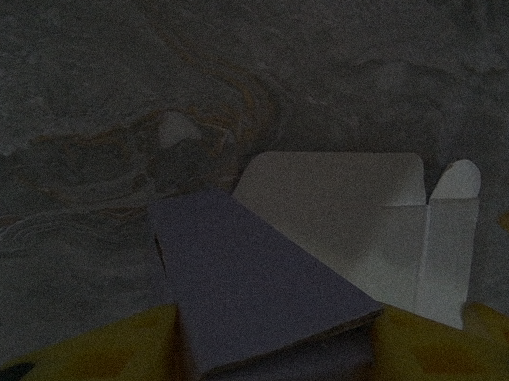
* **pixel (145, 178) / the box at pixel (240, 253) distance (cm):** 10.0
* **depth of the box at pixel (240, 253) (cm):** 11.2
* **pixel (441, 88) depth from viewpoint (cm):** 23.5
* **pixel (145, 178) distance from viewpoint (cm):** 19.4
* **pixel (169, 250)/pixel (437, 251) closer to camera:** pixel (169, 250)
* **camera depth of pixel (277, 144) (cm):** 21.1
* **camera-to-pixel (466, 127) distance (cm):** 24.7
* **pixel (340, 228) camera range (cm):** 22.9
